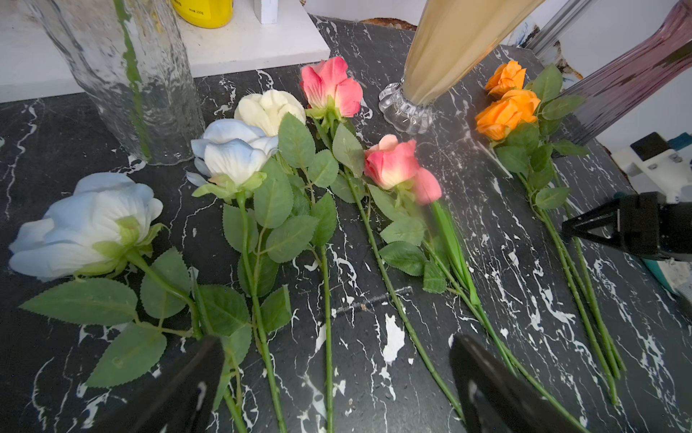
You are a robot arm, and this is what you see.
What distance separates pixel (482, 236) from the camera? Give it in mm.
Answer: 333 millimeters
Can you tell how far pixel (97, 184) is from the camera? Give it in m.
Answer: 0.179 meters
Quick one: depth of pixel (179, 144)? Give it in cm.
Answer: 23.5 centimeters
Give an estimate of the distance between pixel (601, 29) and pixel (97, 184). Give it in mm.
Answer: 976 millimeters
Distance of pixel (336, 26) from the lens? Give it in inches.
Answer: 16.8 inches
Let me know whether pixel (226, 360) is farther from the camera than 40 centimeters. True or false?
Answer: false
